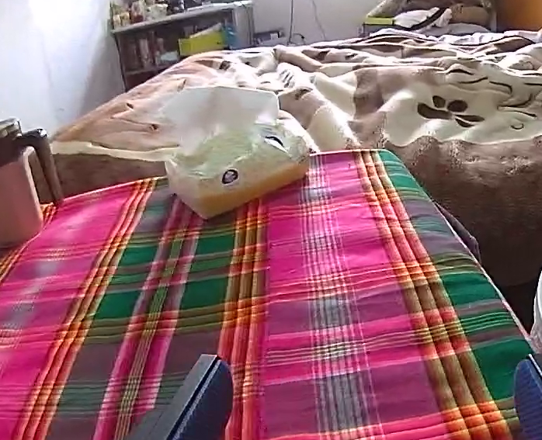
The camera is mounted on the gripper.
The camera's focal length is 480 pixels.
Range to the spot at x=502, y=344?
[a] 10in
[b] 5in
a
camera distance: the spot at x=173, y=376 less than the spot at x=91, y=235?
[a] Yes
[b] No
a
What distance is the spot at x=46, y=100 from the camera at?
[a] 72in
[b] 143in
a
